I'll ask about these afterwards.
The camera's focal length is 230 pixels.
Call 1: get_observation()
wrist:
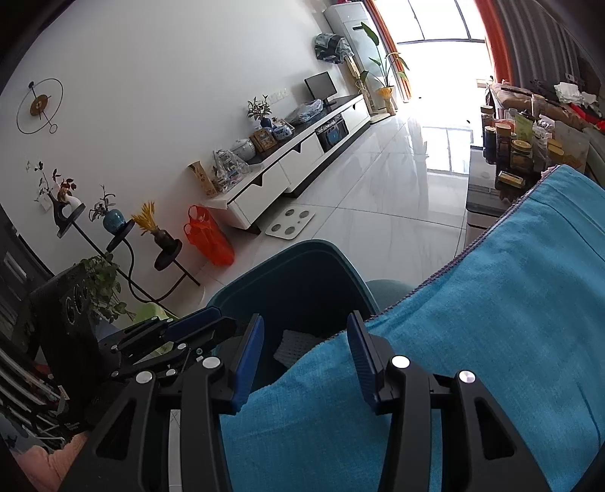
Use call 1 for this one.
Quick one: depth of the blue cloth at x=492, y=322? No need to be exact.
About 9 cm.
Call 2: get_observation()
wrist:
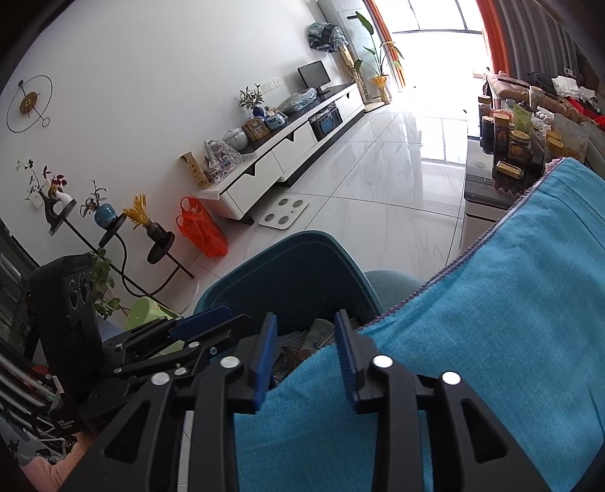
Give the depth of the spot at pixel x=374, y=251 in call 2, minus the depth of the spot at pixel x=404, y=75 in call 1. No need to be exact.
-110 cm.
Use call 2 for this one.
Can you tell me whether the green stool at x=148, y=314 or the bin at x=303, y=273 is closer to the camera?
The bin.
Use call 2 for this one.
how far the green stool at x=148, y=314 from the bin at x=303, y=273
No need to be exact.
About 105 cm.
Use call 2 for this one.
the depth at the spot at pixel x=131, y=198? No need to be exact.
About 115 cm.
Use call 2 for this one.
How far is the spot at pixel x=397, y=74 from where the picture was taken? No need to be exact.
About 218 cm.
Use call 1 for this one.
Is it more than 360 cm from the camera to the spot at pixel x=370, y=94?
No.
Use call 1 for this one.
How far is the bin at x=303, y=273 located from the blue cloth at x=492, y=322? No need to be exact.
About 22 cm.
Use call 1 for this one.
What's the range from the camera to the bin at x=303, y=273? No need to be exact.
About 29 cm.
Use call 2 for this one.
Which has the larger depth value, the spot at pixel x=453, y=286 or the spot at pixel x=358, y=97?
The spot at pixel x=358, y=97.
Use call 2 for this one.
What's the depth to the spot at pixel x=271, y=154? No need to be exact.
About 150 cm.
